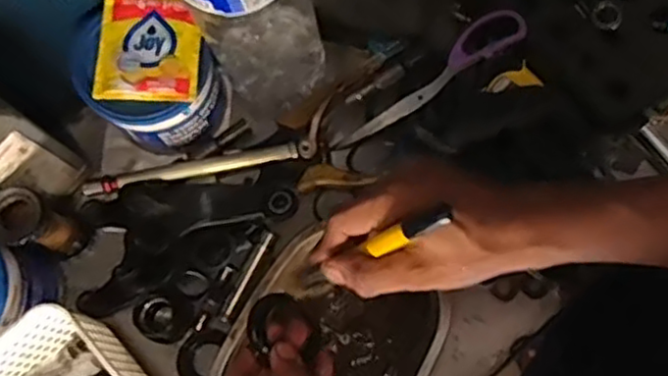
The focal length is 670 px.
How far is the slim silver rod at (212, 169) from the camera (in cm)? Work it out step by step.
Opposite edges: (81, 190), (315, 148)
Physical size ≈ 20.6 cm
Size in pixels = √((315 − 81)² + (190 − 148)²) = 238 px
Distance = focal length × physical size ÷ size in pixels = 670 × 20.6 ÷ 238 = 58.0 cm
